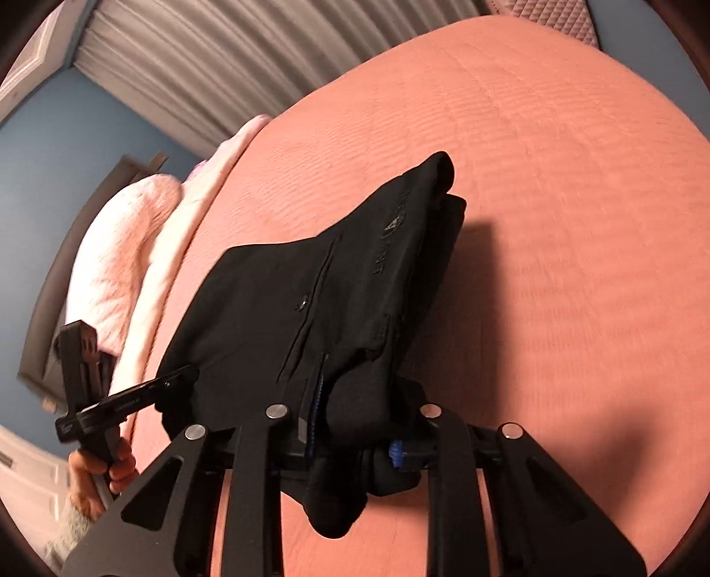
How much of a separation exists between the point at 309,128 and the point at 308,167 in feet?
0.720

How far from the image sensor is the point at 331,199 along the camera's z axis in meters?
0.331

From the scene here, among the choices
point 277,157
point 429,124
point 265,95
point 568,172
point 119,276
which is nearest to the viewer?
point 568,172

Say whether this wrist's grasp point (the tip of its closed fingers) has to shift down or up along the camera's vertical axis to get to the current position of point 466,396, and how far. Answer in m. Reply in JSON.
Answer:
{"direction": "down", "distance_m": 0.026}

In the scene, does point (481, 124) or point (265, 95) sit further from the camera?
point (265, 95)

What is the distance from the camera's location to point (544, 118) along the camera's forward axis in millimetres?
192

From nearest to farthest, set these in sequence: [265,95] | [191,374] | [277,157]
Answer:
[191,374]
[277,157]
[265,95]

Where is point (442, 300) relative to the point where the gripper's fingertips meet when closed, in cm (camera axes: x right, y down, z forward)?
(6.3, -3.2, 5.8)

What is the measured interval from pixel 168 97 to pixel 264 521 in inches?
91.31

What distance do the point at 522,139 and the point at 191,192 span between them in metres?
1.157

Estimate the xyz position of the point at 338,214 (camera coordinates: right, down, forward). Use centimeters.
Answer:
(-1.5, -9.2, 30.5)

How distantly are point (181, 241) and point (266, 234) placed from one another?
1.627 feet

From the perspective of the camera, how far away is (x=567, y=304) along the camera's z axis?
0.131 m

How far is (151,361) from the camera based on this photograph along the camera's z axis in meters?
0.520

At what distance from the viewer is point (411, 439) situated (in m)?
0.071

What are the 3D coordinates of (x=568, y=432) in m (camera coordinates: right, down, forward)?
(0.119, 0.076, 0.101)

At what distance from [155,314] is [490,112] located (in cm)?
83.0

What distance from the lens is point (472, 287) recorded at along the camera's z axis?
177 millimetres

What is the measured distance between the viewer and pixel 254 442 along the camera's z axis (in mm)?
63

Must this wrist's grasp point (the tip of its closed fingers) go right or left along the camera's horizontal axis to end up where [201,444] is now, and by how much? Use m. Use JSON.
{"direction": "left", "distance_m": 0.043}

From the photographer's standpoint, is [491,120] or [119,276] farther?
[119,276]

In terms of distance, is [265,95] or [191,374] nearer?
[191,374]

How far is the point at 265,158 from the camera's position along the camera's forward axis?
65.1cm

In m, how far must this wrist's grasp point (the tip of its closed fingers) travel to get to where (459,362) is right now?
0.075

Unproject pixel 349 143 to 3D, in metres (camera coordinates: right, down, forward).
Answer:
(-0.003, -0.238, 0.386)

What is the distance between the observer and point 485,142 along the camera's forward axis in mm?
226

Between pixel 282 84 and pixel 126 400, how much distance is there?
174.0 cm
